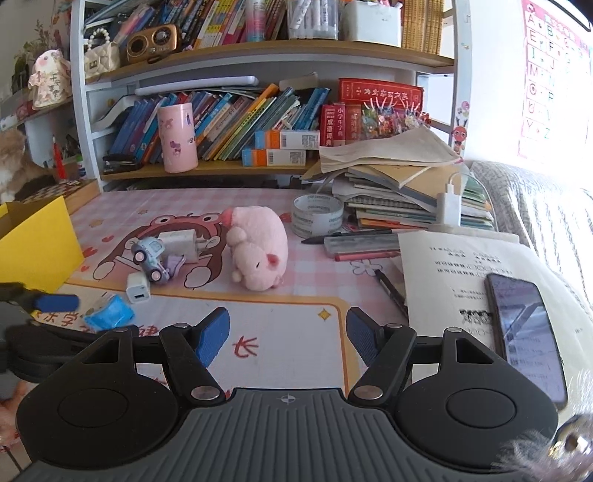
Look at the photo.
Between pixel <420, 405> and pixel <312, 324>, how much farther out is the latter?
226 mm
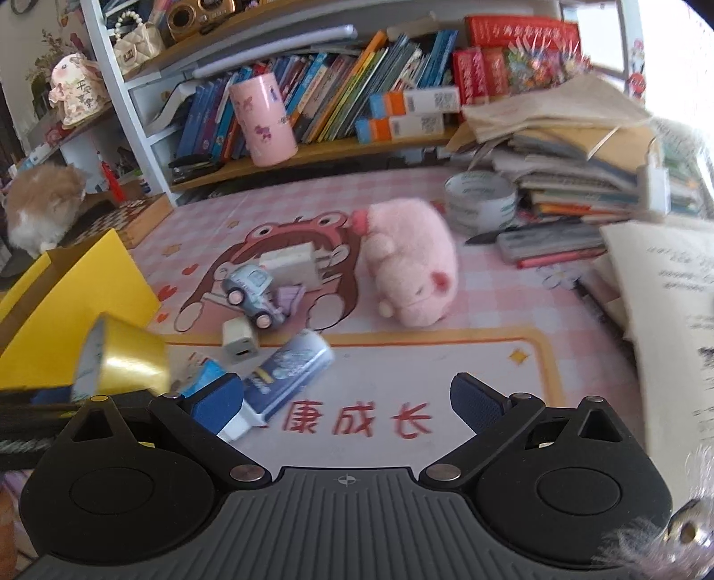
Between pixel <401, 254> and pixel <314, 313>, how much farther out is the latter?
58 mm
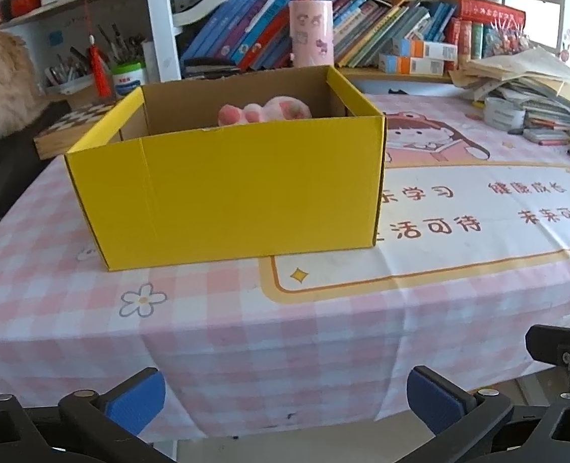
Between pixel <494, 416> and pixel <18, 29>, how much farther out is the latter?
594 mm
